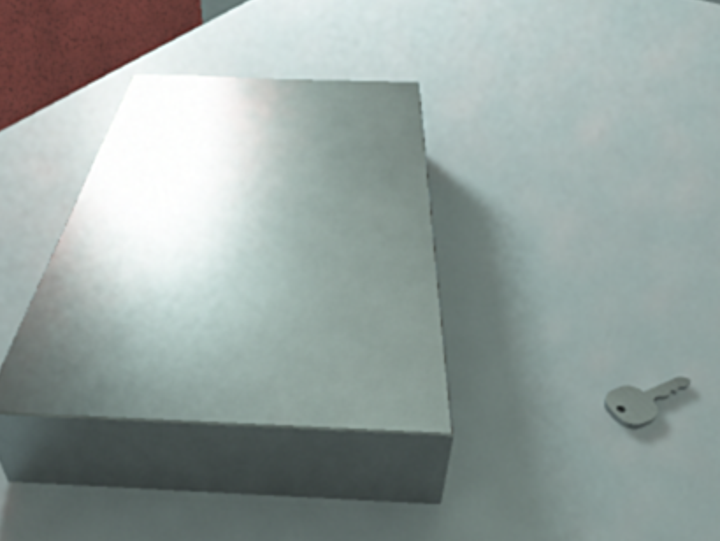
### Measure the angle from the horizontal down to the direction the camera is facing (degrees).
42 degrees

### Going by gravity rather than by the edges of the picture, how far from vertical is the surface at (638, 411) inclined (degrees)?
89 degrees

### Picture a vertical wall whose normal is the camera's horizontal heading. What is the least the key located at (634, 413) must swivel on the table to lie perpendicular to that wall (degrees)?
60 degrees

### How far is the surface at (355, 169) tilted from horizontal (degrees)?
0 degrees

